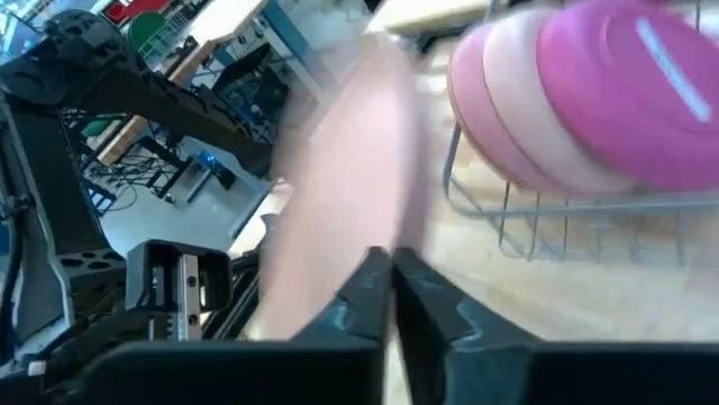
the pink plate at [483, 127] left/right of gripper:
Right
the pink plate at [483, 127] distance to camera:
0.300 m
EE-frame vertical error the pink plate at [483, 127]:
Up: 0.007 m
